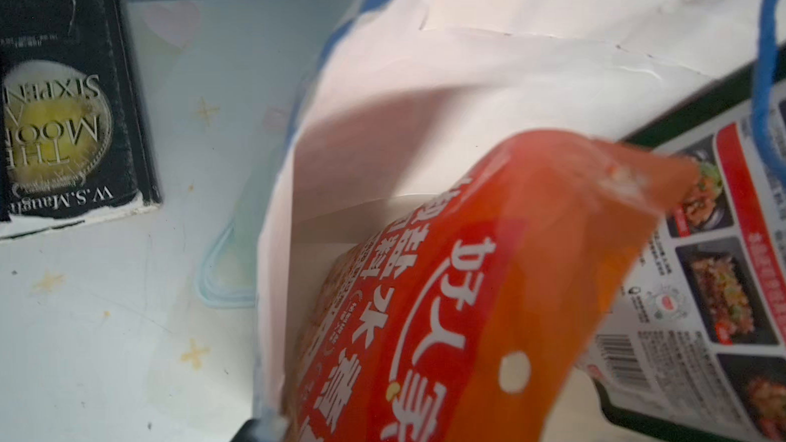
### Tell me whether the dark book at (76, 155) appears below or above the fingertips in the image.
Above.

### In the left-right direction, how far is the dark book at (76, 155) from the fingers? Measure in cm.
Left: 23.4 centimeters.

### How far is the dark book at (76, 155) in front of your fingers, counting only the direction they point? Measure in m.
0.218 meters.

